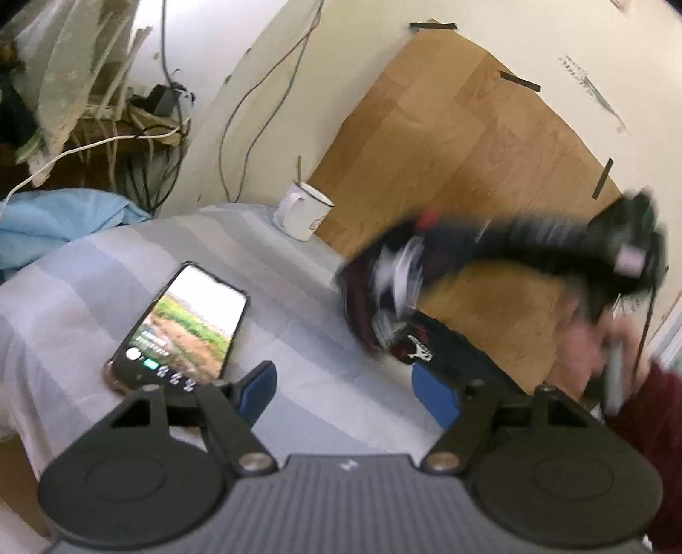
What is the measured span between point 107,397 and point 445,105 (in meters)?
0.689

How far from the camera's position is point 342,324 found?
41.8 centimetres

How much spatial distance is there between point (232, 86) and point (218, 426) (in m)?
0.660

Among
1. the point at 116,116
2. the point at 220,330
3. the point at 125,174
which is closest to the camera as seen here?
the point at 220,330

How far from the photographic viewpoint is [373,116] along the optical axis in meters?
0.573

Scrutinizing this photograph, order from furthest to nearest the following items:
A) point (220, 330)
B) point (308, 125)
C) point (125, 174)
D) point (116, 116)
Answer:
point (308, 125) > point (125, 174) > point (116, 116) > point (220, 330)

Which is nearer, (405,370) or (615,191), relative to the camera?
(405,370)

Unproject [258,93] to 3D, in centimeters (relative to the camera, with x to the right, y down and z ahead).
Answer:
(-20.1, -45.4, 58.8)

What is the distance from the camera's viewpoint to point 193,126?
1.682 ft

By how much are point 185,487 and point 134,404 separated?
42 mm

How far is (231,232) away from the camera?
1.390 feet

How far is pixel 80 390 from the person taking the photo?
0.453 feet

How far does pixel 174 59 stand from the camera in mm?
426

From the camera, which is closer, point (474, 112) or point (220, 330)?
point (220, 330)

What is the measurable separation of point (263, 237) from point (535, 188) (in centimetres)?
56.6

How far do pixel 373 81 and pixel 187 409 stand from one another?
702mm

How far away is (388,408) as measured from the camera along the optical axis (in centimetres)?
33.4

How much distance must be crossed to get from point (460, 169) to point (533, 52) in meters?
0.364

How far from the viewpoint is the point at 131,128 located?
0.416 m

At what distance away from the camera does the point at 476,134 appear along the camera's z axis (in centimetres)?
55.8

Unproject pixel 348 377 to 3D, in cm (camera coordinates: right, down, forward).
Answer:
(-0.1, 8.5, 33.6)

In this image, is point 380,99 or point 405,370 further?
point 380,99

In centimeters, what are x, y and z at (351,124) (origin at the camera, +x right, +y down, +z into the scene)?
(0.5, -35.3, 58.7)
